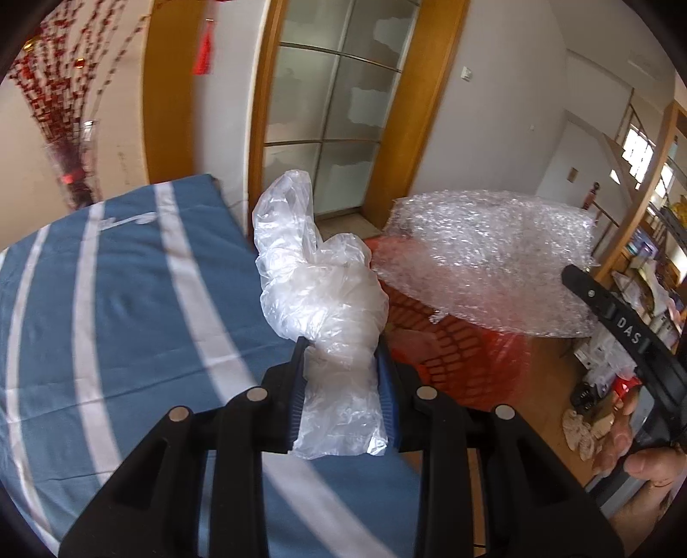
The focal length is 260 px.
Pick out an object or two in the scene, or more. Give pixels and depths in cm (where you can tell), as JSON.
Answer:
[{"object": "blue-and-white striped bedcover", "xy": [129, 301], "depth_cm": 20.0}, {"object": "crumpled clear plastic bag", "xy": [317, 292]}]

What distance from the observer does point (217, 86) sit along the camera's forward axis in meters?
0.572

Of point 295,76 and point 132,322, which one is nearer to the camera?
point 132,322

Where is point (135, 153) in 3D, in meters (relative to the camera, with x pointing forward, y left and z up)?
(0.540, 0.616, 0.382)

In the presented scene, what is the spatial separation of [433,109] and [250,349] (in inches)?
58.89

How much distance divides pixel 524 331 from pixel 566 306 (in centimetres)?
4.5

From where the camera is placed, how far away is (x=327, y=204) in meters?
1.668

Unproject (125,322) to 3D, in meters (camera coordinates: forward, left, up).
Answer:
(0.183, 0.202, -0.040)

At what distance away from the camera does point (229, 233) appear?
0.304m

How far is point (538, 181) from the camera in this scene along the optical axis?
12.396ft

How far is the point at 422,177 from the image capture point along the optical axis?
1583 millimetres

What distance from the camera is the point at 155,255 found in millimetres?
250

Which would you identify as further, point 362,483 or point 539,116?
point 539,116

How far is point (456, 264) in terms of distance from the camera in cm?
19.6

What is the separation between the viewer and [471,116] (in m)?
1.418

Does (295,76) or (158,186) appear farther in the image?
(295,76)

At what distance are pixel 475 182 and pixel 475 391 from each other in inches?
92.77

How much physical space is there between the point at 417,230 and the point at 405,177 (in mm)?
1419
